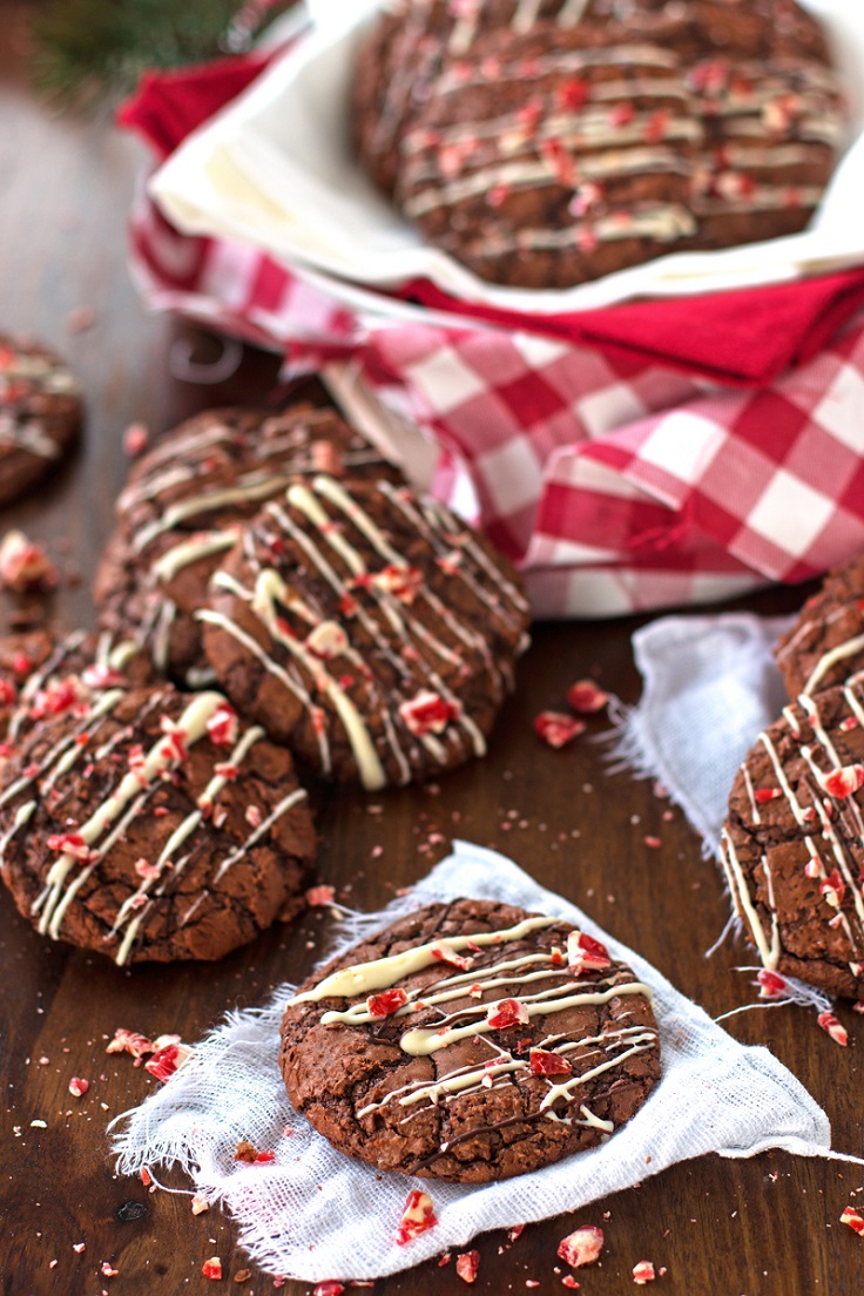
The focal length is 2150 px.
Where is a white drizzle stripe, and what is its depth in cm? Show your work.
Location: (410, 962)
Endpoints: (288, 1000), (554, 918)
Size in the image = sqrt((554 - 288)^2 + (1000 - 918)^2) = 278 px
Real size ≈ 5.6 cm
Distance from the camera = focal length * real size / size in the image = 2150 * 5.6 / 278 = 43.3 cm
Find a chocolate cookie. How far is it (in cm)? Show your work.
Location: (470, 1045)
Endpoints: (279, 1055), (655, 1032)
Size in the image = sqrt((655 - 279)^2 + (1055 - 1032)^2) = 377 px
Real size ≈ 7.3 cm
Distance from the camera = focal length * real size / size in the image = 2150 * 7.3 / 377 = 41.6 cm
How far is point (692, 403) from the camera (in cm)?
51.6
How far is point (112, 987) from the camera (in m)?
0.451
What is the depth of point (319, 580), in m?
0.492
